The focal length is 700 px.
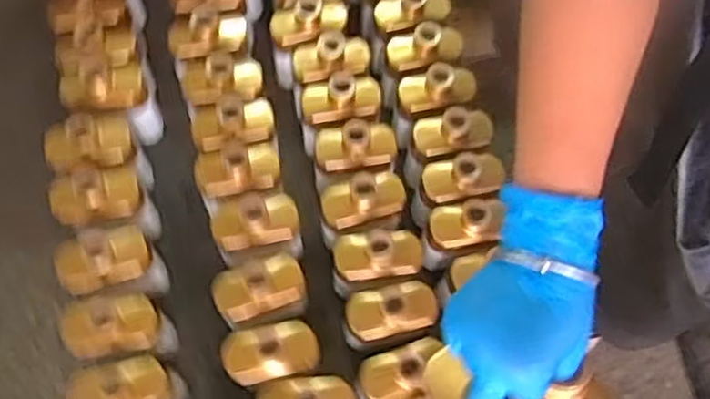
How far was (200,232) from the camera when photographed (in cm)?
106.0

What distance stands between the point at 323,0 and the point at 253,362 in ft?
1.768

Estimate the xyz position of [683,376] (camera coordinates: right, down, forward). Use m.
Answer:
(0.524, 0.283, 1.110)

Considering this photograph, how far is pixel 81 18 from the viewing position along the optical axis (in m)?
0.961

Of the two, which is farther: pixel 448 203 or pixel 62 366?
pixel 62 366

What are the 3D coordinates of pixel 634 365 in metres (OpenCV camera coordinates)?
(0.450, 0.267, 1.117)

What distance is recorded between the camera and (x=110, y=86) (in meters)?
0.995

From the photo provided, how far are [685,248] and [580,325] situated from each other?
25.5 centimetres

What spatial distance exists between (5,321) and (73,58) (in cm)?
42.3

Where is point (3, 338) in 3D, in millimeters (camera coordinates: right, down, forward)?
(-538, 212, 1063)

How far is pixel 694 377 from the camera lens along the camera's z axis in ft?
3.651

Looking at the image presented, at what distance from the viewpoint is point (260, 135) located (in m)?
0.956

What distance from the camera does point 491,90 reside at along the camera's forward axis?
1.269 m

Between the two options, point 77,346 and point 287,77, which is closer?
point 77,346

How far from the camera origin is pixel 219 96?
947mm

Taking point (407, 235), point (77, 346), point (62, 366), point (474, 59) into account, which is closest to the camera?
point (77, 346)

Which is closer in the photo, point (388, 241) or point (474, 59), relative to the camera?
point (388, 241)

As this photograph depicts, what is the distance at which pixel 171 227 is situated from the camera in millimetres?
1050

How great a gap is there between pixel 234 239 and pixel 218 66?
239 millimetres

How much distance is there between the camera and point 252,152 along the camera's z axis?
956 mm

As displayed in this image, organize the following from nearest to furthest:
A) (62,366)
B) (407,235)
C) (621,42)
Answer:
(621,42) < (407,235) < (62,366)

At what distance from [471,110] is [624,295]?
1.295 feet

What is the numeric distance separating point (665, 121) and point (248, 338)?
0.542 m
